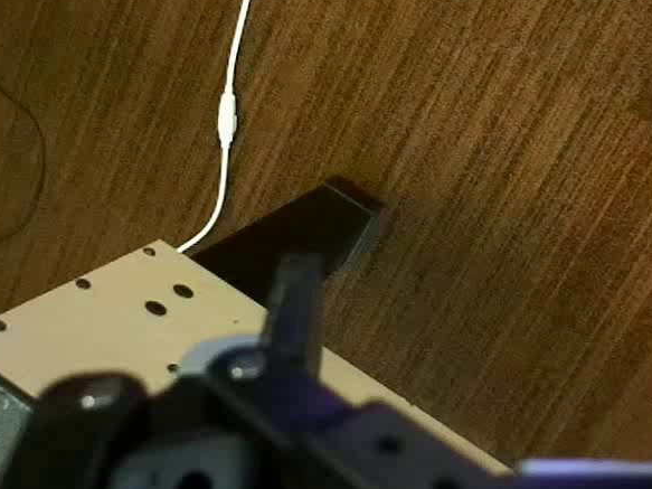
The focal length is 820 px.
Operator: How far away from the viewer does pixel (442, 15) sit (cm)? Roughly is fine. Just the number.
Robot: 127
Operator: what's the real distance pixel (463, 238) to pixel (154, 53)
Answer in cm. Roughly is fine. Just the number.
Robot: 63
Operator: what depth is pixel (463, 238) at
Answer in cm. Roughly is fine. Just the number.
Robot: 134
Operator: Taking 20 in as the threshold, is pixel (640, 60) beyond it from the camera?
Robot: yes
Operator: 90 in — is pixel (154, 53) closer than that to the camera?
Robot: yes
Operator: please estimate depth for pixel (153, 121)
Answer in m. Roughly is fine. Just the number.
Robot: 1.47
